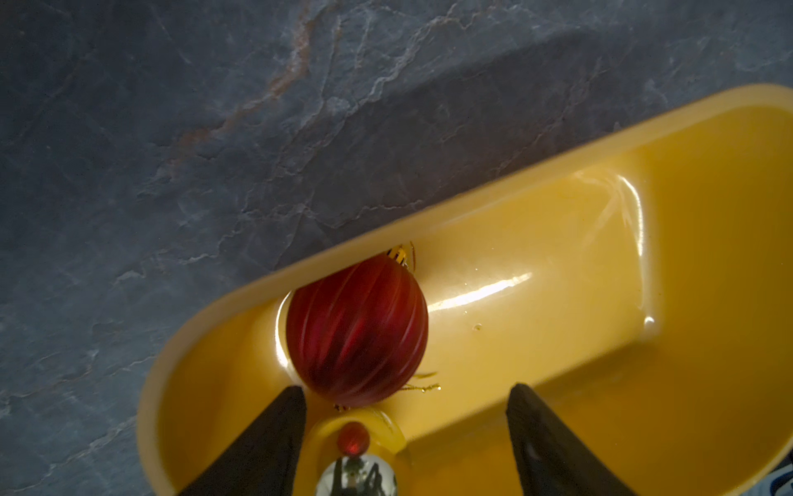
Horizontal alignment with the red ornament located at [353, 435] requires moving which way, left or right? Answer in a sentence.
Compared with the jaws, the red ornament located at [353, 435] is off to the left.

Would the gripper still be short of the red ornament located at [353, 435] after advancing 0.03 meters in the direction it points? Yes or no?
No.

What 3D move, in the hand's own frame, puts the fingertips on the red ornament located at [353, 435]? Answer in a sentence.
The gripper should go 0.021 meters left, 0.042 meters down and 0.015 meters forward.

